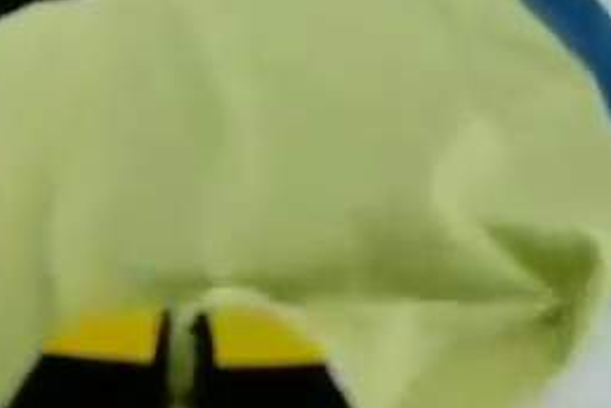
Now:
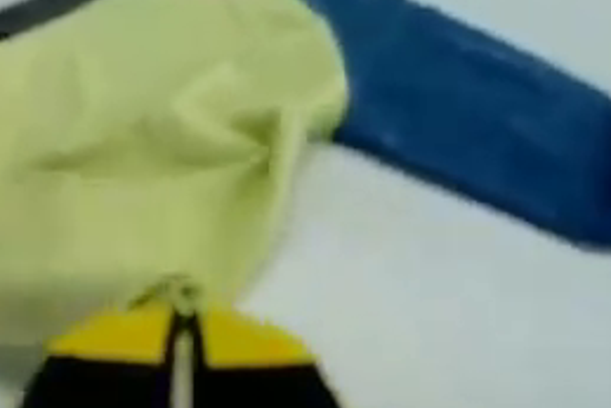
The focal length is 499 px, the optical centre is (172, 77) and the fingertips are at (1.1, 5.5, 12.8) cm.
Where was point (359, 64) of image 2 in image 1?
out of view
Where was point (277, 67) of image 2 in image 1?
[553, 147]
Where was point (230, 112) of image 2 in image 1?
[501, 220]
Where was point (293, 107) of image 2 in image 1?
[597, 246]
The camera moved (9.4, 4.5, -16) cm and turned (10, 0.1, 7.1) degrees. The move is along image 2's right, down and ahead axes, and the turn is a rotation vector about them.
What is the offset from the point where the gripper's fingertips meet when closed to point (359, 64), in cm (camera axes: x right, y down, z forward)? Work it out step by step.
Match in image 1: out of view, so can't triangulate
Depth by eye ≈ 30.2 cm
Right of the camera ≈ 11.9 cm
Down from the camera ≈ -0.8 cm
Offset = (right, down, depth) - fingertips = (11.9, -0.8, 30.2) - (1.1, 5.5, 12.8) = (10.8, -6.3, 17.4) cm
Would the fingertips close on that exact spot? no
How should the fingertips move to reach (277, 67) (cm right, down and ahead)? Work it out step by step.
Match in image 1: (553, 147)
Lens distortion: too large to triangulate
Depth by eye ≈ 31.7 cm
Right of the camera = (x - centre x) * depth / focal length = (277 - 172) * 31.7 / 499 = 6.7 cm
Down from the camera = (y - centre y) * depth / focal length = (67 - 77) * 31.7 / 499 = -0.6 cm
Offset = (right, down, depth) - fingertips = (6.7, -0.6, 31.7) - (1.1, 5.5, 12.8) = (5.6, -6.1, 18.9) cm
Would the fingertips close on that exact spot? no
